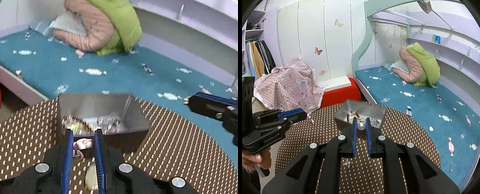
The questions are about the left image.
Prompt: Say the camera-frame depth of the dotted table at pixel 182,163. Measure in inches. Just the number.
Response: 12.8

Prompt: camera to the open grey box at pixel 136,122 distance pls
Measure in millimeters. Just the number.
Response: 326

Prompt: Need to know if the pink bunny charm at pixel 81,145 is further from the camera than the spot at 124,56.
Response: No

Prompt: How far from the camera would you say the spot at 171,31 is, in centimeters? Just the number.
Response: 154.2

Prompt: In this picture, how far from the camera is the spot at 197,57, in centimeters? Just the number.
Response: 154.2

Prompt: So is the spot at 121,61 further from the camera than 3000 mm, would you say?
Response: No

